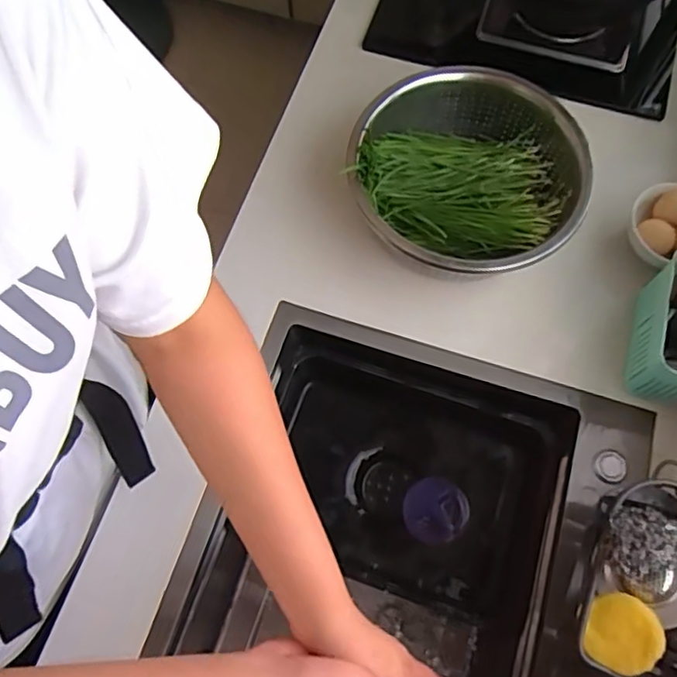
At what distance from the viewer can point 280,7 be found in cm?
193.3

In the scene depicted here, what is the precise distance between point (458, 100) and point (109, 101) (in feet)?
1.916

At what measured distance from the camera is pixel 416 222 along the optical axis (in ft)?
2.353

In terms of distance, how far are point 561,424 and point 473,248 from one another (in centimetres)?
23.5

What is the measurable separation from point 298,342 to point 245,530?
374 mm

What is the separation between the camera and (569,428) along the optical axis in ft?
2.292

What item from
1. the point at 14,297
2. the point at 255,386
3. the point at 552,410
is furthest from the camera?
the point at 552,410

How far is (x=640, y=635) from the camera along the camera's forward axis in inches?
18.74

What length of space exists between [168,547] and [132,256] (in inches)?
16.21

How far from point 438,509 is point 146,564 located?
358 millimetres

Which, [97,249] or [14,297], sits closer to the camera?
[14,297]

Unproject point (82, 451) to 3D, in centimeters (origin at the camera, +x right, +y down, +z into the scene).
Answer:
(-21.1, 9.3, 48.5)

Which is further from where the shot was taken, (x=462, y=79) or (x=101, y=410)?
(x=462, y=79)

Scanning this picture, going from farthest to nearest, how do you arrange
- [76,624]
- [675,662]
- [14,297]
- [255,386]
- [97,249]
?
1. [76,624]
2. [675,662]
3. [255,386]
4. [97,249]
5. [14,297]

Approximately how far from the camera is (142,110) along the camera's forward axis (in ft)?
1.013

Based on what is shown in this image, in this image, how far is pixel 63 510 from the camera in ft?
1.566

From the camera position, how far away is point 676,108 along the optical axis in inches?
38.82

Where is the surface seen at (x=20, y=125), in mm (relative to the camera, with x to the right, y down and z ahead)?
(-123, -82, 228)

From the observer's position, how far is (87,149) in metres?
0.261

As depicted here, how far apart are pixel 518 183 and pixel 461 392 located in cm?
26.7

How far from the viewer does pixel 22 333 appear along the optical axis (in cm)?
27.1

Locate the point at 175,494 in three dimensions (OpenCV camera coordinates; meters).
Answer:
(-0.177, 0.170, 0.641)
